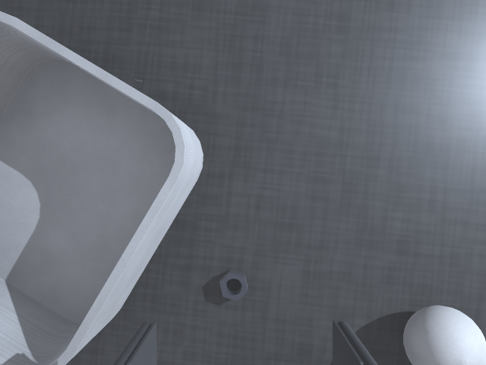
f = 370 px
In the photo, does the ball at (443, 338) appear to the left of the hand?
no
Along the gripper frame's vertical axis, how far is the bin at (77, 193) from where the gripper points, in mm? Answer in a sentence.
The up/down move of the end effector in its own frame that lines it up with the bin at (77, 193) is 57 mm up.
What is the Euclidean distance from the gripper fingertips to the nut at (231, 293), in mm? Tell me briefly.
The nut at (231, 293) sits 89 mm from the gripper's fingertips.
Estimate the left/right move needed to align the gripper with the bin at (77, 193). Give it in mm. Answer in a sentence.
The lateral move that lines the hand up with the bin at (77, 193) is 107 mm left.
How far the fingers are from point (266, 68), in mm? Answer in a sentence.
The gap from the gripper tips to point (266, 68) is around 165 mm.
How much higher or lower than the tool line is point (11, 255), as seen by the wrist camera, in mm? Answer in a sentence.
On the wrist cam picture, point (11, 255) is away from where the fingers aim, vertically, by 16 mm up.
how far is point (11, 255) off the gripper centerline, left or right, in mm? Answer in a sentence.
The sideways correction needed to align the end effector with point (11, 255) is 152 mm left.
